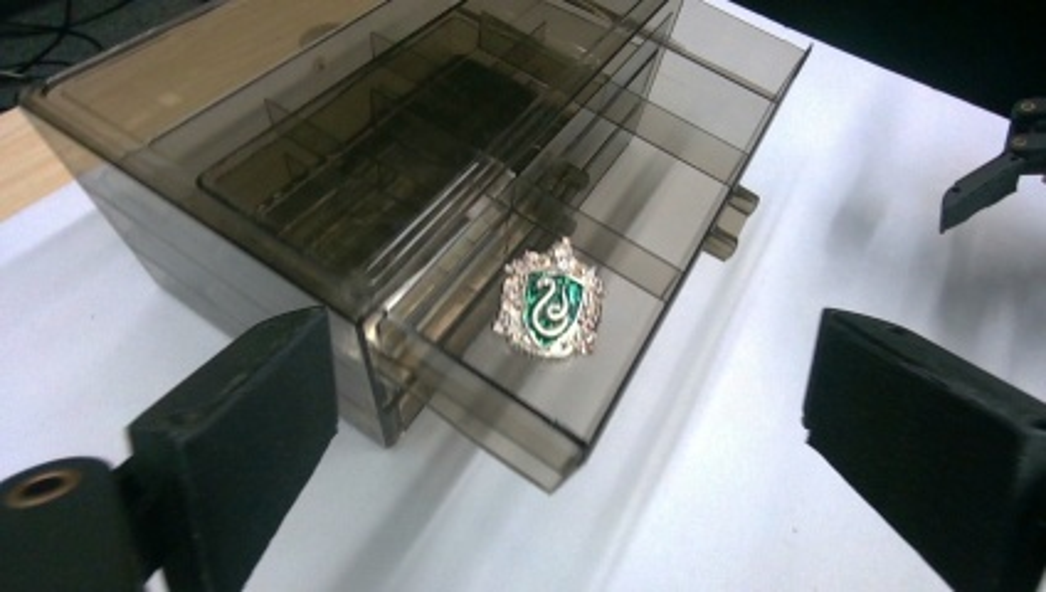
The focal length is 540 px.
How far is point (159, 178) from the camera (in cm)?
14.7
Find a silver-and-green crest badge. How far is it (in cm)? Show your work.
Location: (551, 299)
Endpoints: (538, 356), (567, 237)
Apparent size = √((567 − 538)² + (356 − 237)²) = 122 px
Real size ≈ 4.0 cm
Depth = focal length × real size / apparent size = 540 × 4.0 / 122 = 17.7 cm
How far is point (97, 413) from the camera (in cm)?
21.0
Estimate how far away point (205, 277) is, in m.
0.181
